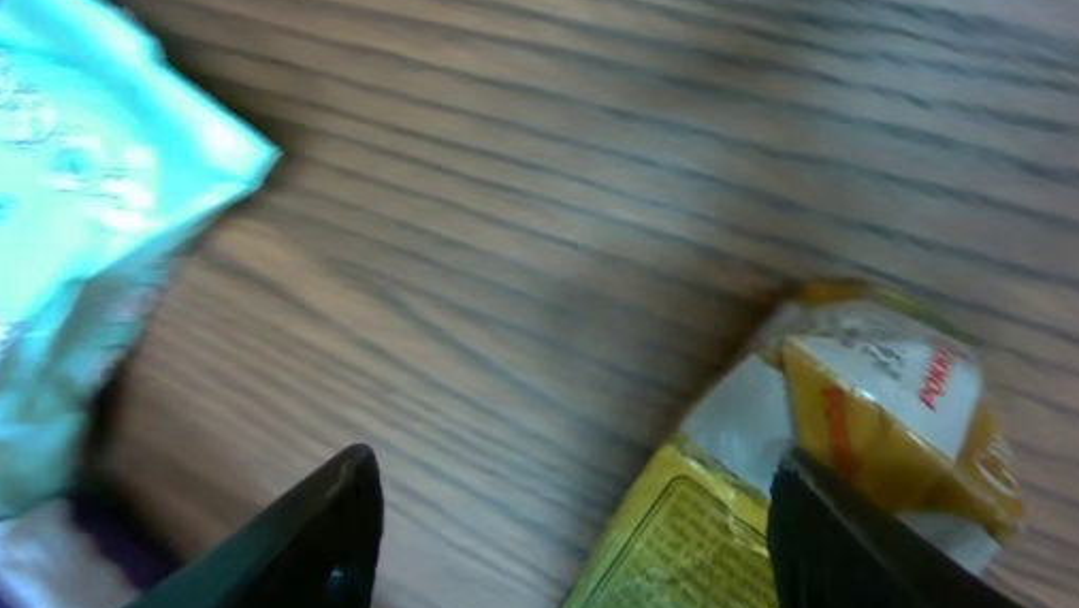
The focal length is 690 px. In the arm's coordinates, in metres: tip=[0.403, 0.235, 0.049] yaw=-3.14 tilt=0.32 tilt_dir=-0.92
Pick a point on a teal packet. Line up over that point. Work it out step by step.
Teal packet: at (73, 158)
Going straight down, the gripper lands at: (624, 348)
Error right in the image: about -0.117 m
Error up in the image: about 0.040 m
Image right, in the arm's axes = (cos(yaw), sin(yaw)) = (cos(-3.14), sin(-3.14)) = (-1.000, -0.002)
Image up, in the arm's axes = (-sin(yaw), cos(yaw)) = (0.002, -1.000)
Move = error right * image right + error up * image up = -0.117 * (-1.000, -0.002) + 0.040 * (0.002, -1.000) = (0.117, -0.040) m
Goal = tip + move = (0.403, 0.235) + (0.117, -0.040) = (0.520, 0.195) m
Length of the move = sqrt(0.117^2 + (-0.040)^2) = 0.124 m
Lined up to begin with (within 0.02 m)? 0.124 >= 0.02, so no
